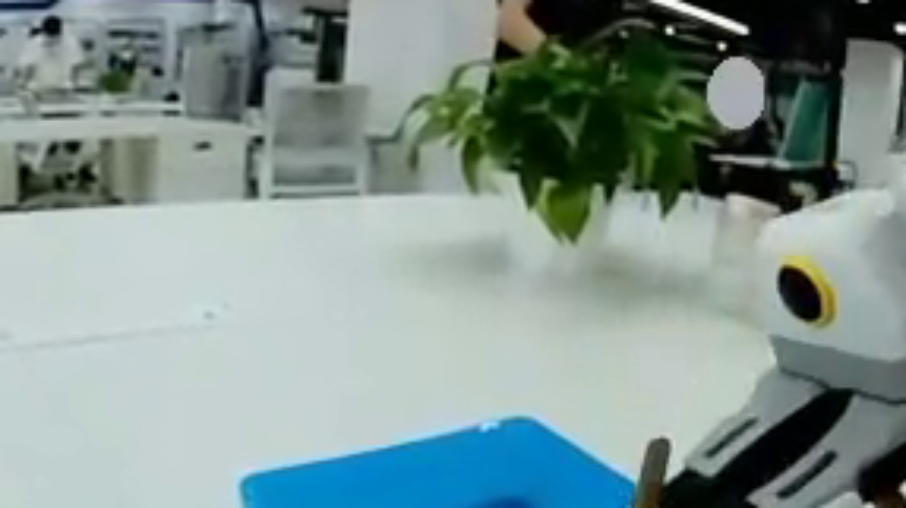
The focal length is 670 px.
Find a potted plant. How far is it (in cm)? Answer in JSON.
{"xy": [588, 121], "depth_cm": 73.0}
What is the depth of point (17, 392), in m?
0.419
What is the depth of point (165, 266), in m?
0.763
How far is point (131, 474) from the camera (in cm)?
35.0
